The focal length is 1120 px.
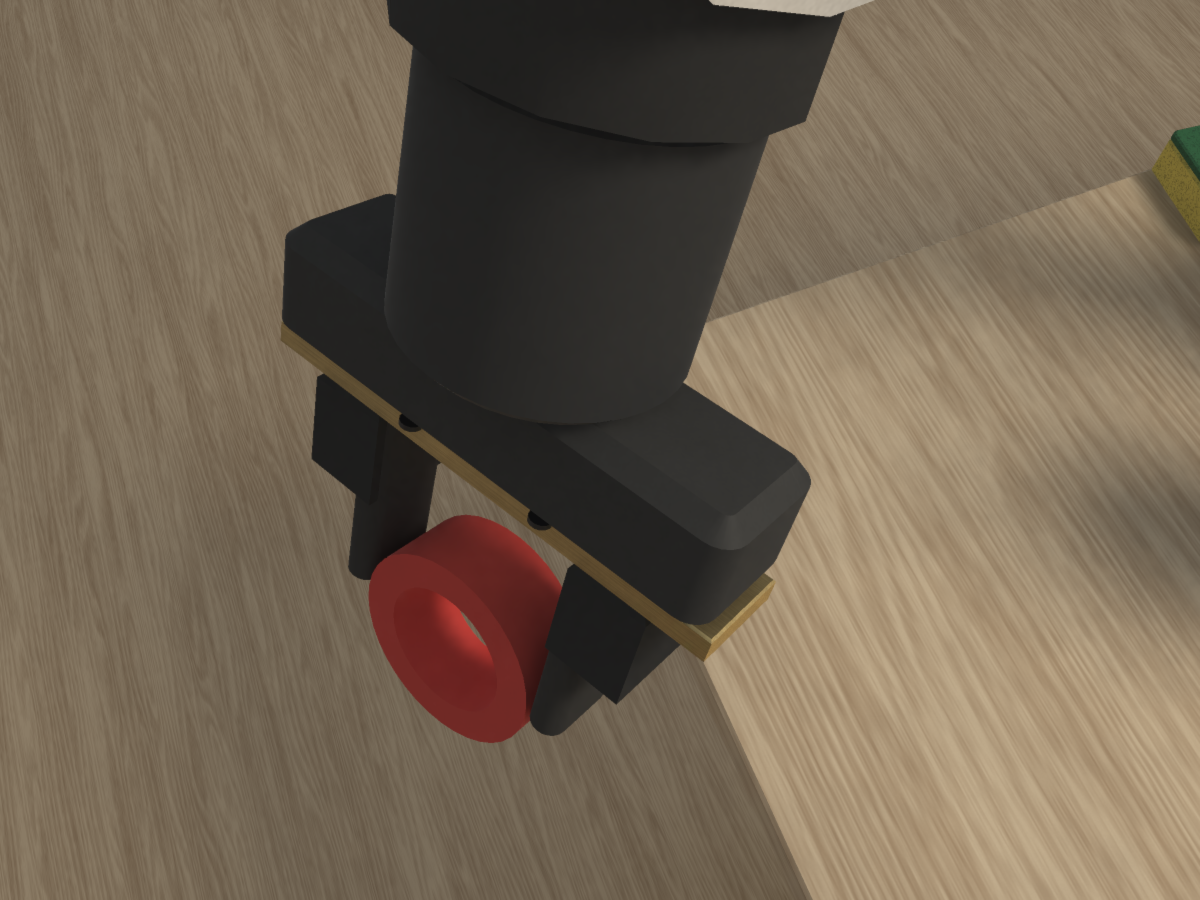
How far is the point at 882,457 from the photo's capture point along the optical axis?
1.937 feet

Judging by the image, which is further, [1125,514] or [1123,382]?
[1123,382]

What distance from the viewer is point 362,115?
70.81 inches

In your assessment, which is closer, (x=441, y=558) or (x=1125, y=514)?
(x=441, y=558)

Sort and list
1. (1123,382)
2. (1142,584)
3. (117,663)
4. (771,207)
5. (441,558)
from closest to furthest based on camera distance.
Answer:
1. (441,558)
2. (1142,584)
3. (1123,382)
4. (117,663)
5. (771,207)

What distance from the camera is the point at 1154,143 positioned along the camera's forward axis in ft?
5.74

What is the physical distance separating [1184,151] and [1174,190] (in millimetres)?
25

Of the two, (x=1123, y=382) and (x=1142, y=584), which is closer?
(x=1142, y=584)

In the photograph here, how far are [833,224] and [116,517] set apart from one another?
1.09 meters

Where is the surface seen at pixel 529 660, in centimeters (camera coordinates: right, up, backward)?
(-1.5, -4.4, -23.6)

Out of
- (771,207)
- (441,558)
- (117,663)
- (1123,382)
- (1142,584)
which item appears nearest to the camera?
(441,558)

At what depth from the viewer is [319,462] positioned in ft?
0.81

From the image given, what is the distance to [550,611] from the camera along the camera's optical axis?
0.24 meters

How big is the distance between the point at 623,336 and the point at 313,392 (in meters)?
1.44

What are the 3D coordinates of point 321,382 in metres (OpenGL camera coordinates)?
(-0.058, 0.014, -0.232)

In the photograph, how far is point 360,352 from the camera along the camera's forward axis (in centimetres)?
21.3

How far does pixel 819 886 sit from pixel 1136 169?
61.56 inches

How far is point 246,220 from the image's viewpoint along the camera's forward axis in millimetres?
1699

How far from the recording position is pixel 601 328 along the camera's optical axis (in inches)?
6.67

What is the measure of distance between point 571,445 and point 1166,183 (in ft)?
2.01

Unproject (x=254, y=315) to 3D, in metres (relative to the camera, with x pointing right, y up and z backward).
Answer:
(-0.499, 0.194, -1.615)

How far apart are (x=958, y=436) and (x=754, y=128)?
479mm

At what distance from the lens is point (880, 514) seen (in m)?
0.57
